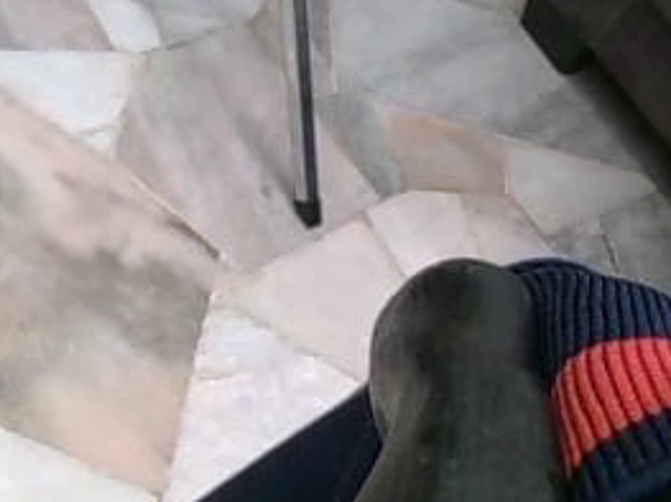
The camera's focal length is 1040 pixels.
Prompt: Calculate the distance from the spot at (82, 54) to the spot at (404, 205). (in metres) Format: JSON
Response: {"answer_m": 0.42}

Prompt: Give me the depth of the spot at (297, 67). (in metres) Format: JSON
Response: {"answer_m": 1.16}

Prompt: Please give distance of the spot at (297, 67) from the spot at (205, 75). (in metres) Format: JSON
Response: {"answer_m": 0.20}

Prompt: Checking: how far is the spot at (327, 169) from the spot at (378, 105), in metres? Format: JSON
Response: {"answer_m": 0.16}

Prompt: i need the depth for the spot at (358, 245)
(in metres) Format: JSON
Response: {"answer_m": 1.24}

